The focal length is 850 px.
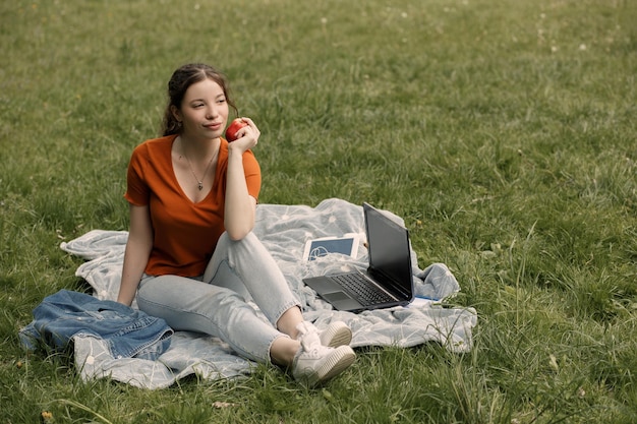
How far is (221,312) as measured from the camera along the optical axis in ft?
12.3

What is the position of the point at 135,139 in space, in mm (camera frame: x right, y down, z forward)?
(-1467, -580, 6855)

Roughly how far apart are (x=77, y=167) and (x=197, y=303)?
2.74 metres

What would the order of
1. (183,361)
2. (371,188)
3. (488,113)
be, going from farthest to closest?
(488,113), (371,188), (183,361)

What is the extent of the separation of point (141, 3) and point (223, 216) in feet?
27.6

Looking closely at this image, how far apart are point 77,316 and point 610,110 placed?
15.5ft

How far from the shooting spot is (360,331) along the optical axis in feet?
12.4

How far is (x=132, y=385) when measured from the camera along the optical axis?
3.42 metres

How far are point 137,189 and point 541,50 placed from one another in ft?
19.8

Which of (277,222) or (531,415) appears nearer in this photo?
(531,415)

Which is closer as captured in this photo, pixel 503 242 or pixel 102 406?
pixel 102 406

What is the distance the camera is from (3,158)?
250 inches

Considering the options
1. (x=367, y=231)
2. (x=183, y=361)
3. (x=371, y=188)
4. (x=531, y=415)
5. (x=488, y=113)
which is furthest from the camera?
(x=488, y=113)

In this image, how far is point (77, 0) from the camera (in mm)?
11938

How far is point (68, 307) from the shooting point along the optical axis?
3941 mm

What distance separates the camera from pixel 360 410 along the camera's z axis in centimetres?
316

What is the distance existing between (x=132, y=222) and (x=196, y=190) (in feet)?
1.15

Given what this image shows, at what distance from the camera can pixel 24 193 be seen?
5.79m

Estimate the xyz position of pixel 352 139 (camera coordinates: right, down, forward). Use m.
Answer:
(0.26, -0.56, 6.57)

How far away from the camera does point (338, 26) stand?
10.2 m

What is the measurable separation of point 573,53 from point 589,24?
1.32m

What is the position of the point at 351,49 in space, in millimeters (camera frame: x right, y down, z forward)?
(358, -1765, 9250)

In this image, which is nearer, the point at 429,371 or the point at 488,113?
the point at 429,371
